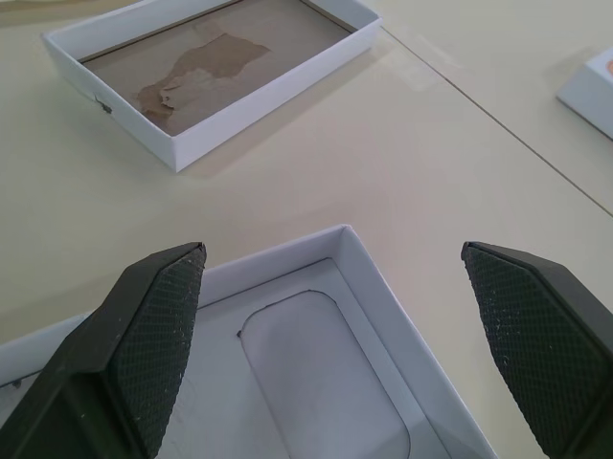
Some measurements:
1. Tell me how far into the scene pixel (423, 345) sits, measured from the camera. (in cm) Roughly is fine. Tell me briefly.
Estimated at 14 cm.
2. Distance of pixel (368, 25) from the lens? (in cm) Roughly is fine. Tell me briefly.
Somewhere near 27 cm.
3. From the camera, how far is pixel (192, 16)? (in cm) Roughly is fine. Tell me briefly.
Approximately 26 cm.
